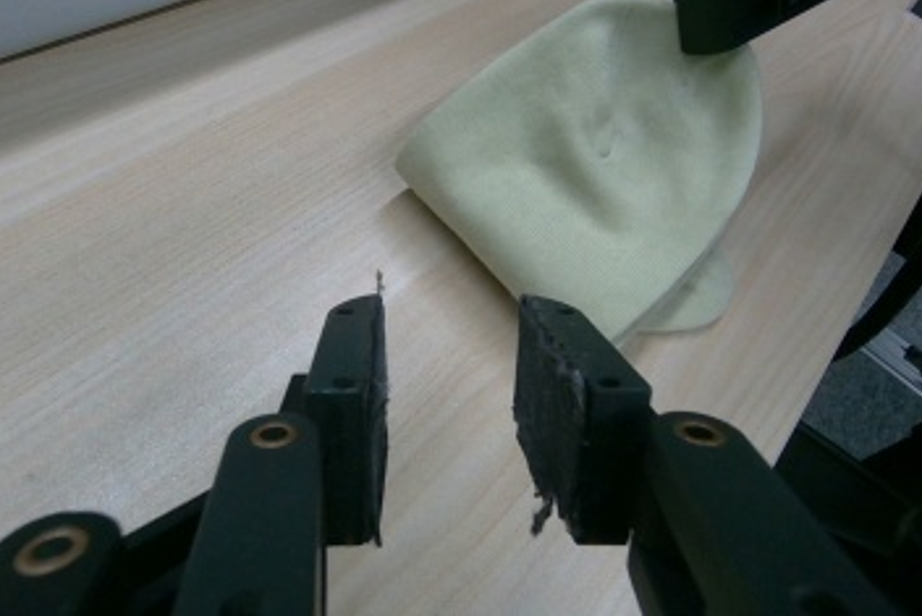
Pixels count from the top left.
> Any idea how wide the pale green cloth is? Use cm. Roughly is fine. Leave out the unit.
9
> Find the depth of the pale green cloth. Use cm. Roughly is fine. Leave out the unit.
16
